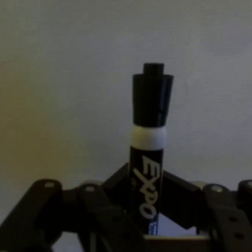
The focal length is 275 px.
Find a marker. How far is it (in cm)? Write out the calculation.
Pixel: (149, 138)
Endpoints: (130, 146), (163, 150)
Size in pixels = √((163 - 130)² + (150 - 146)²) = 33 px
True size ≈ 1.5 cm
Distance from the camera = focal length × true size / size in pixels = 275 × 1.5 / 33 = 12.5 cm
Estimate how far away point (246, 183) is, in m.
0.125
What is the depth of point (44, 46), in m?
0.175
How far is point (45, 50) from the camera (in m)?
0.175
